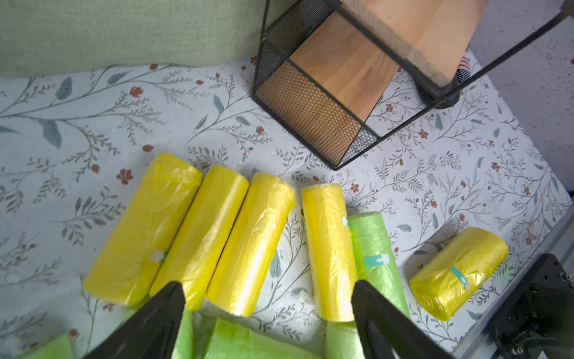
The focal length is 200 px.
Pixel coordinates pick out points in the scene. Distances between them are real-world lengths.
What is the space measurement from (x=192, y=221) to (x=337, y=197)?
159 millimetres

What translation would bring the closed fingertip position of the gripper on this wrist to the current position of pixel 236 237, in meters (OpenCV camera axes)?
(-0.038, 0.007, 0.113)

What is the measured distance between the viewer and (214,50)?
0.239 meters

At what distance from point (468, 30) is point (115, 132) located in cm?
35.0

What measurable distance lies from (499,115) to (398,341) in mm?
576

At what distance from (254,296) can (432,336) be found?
25.6 centimetres

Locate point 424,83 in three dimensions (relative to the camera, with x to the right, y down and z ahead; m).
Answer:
(0.108, -0.063, 0.142)

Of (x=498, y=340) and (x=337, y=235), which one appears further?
(x=498, y=340)

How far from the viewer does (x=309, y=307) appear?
24.0 cm

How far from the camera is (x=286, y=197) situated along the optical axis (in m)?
0.220

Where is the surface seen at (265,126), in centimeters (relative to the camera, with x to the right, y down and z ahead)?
(-1.0, -6.8, 28.4)

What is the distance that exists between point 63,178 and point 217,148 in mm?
164

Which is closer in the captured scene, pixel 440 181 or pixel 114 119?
pixel 114 119

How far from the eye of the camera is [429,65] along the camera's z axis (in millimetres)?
135

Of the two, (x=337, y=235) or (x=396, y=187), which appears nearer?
(x=337, y=235)

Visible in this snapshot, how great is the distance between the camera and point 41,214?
204 millimetres

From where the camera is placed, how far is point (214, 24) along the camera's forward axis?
0.688ft

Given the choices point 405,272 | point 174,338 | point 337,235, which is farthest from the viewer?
point 405,272

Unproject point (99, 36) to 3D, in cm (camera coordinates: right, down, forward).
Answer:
(-15.6, -12.0, 18.0)

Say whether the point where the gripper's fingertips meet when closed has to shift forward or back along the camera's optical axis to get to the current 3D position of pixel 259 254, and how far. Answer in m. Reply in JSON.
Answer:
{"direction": "forward", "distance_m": 0.106}

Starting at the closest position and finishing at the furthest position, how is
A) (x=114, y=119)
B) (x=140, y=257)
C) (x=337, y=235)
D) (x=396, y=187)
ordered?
(x=140, y=257)
(x=337, y=235)
(x=114, y=119)
(x=396, y=187)

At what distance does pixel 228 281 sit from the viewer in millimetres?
191

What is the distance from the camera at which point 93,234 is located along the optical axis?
211 mm

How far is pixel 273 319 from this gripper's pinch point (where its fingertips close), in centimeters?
16.6

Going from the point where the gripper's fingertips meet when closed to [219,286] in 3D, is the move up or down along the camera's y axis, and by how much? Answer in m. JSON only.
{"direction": "down", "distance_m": 0.046}

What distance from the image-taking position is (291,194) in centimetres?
22.3

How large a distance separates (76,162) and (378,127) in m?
0.410
